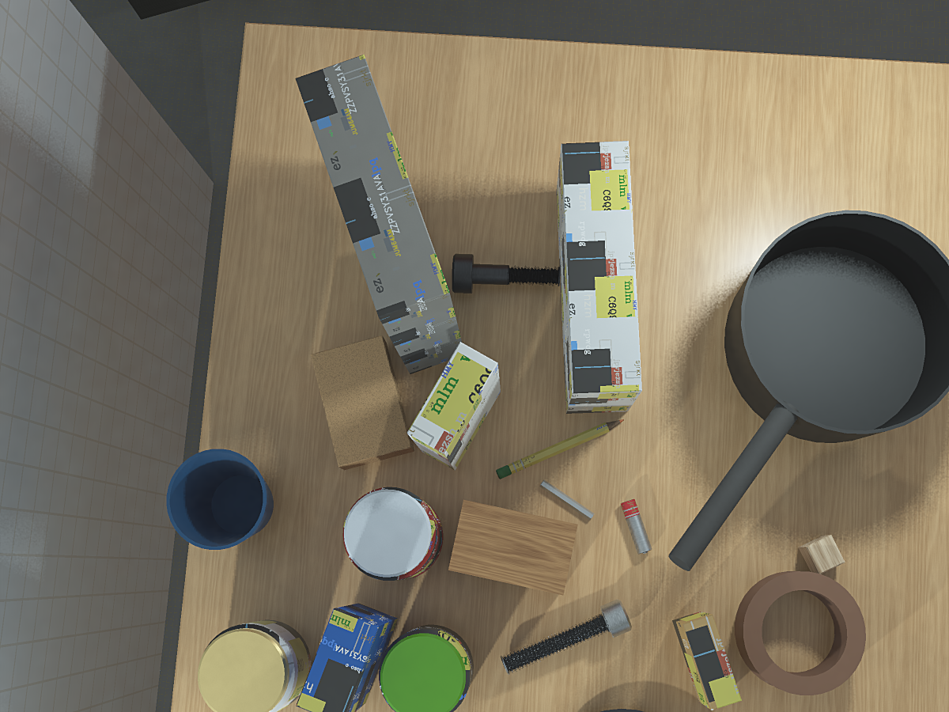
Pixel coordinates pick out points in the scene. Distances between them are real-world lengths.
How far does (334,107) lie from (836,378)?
0.557m

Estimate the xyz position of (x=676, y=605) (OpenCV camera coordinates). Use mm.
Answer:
(189, 234, 1237)

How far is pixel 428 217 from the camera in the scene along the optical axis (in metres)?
1.305

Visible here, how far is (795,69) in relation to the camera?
1317 millimetres

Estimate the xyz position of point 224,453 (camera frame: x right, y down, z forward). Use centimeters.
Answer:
(-22.1, 8.7, 117.1)

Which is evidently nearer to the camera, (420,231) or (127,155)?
(420,231)

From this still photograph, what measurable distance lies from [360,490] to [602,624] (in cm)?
26.0

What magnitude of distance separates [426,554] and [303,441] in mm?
209

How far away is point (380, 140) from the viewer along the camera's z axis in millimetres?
1013

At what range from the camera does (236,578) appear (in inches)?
49.40

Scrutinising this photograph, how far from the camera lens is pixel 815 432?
1.183 metres

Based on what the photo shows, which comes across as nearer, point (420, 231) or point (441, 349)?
point (420, 231)

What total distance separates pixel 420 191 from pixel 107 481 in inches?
22.23

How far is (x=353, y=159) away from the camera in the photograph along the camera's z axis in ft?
3.320

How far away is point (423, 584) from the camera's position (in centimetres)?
124.8

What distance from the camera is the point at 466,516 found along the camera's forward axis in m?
1.160

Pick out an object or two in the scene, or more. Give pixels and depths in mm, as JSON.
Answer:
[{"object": "block", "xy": [822, 554], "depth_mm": 1206}]

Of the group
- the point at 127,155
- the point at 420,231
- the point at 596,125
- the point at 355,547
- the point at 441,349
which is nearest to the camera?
the point at 420,231
